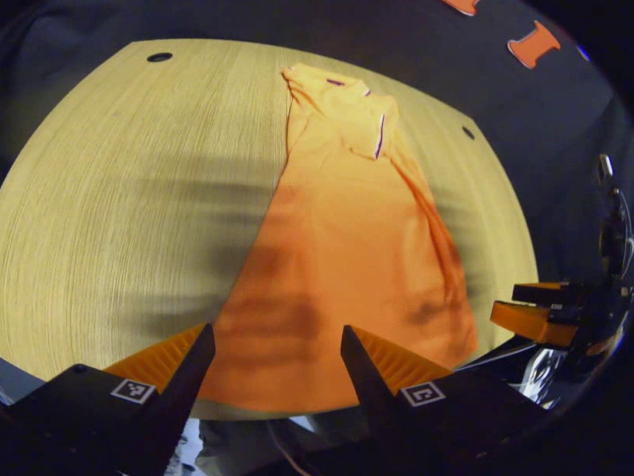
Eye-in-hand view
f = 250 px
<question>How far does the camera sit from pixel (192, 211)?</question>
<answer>9.3 inches</answer>
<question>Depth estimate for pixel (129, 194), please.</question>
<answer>8.3 inches</answer>
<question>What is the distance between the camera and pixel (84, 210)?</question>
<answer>7.3 inches</answer>
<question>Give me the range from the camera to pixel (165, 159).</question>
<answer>9.5 inches</answer>
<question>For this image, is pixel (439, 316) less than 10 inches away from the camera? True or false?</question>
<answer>False</answer>
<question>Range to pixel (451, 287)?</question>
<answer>12.7 inches</answer>
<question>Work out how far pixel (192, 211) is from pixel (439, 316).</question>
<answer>13.8 inches</answer>
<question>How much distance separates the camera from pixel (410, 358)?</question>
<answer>4.2 inches</answer>
